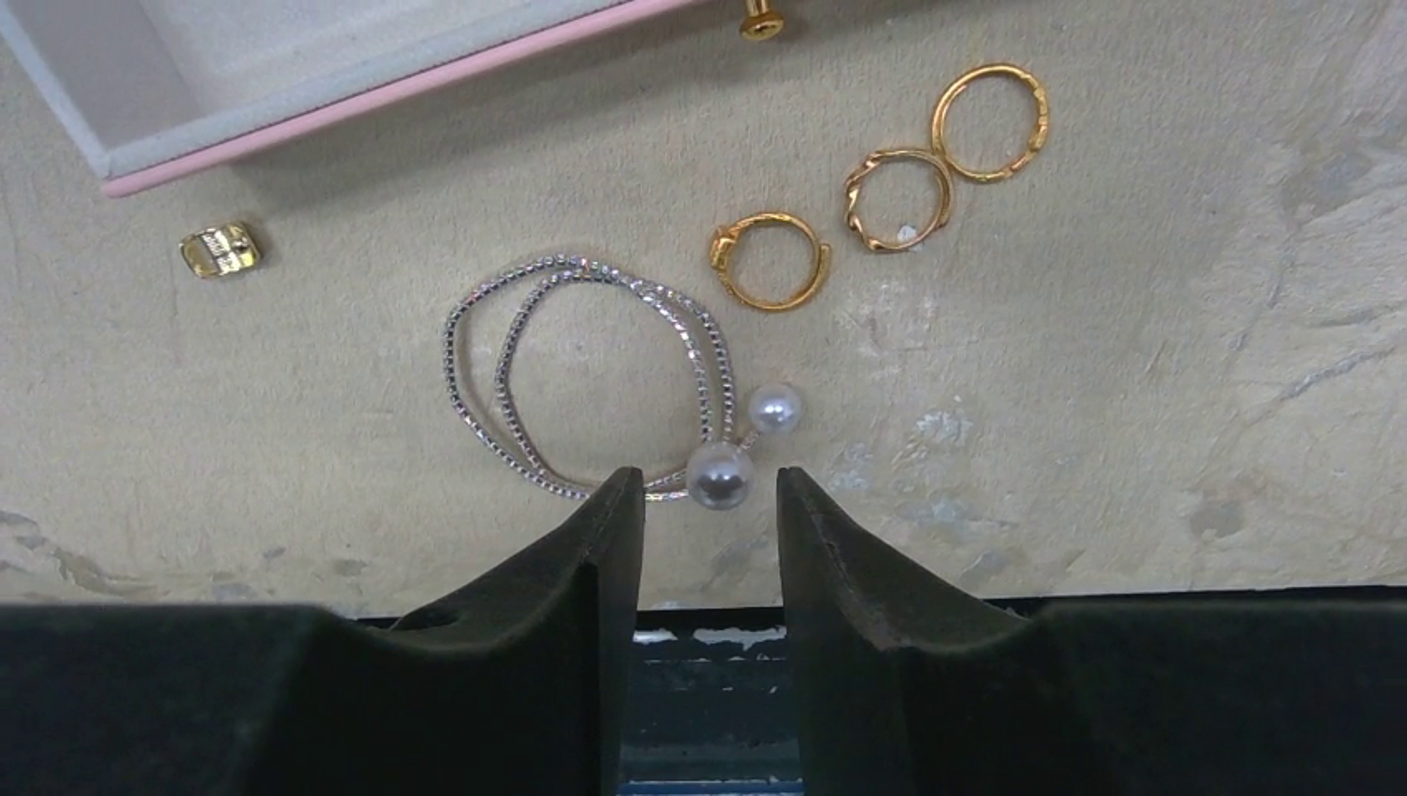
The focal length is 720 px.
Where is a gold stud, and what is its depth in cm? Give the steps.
Location: (218, 249)
Endpoints: (185, 261), (253, 241)
Apparent size = sqrt((253 - 185)**2 + (261 - 241)**2) = 71 px
True size ~ 1.4 cm
Depth = focal length * true size / apparent size = 720 * 1.4 / 71 = 14.2 cm
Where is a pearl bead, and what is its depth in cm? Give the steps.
Location: (774, 405)
Endpoints: (749, 408), (802, 408)
Apparent size = 802 - 749 = 53 px
True size ~ 1.2 cm
Depth = focal length * true size / apparent size = 720 * 1.2 / 53 = 16.3 cm
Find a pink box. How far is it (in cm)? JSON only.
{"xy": [183, 83], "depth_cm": 13.3}
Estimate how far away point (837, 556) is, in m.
0.10
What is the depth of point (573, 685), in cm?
7.3
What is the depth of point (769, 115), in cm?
13.7
